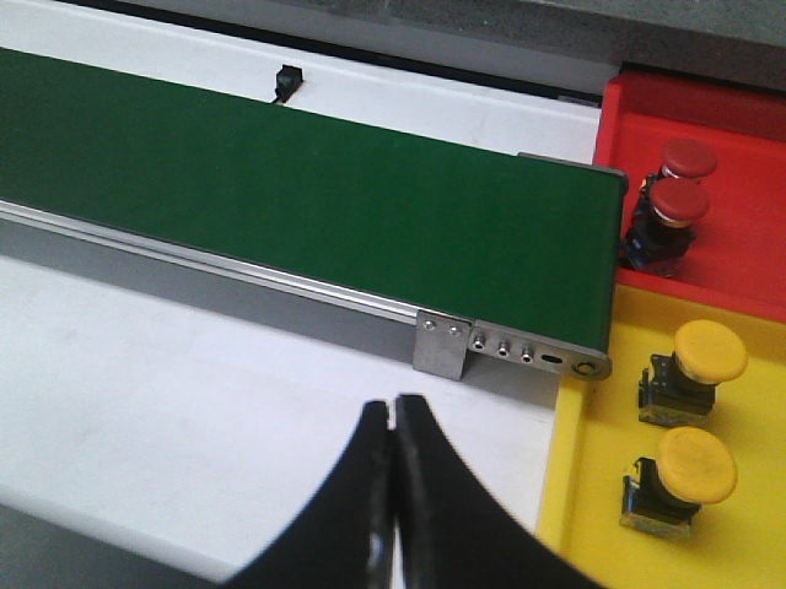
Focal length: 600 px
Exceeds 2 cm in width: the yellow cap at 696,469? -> Yes
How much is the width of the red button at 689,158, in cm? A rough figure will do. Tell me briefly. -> Probably around 4 cm.
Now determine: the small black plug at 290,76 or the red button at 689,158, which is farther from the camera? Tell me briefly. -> The small black plug lies farther out.
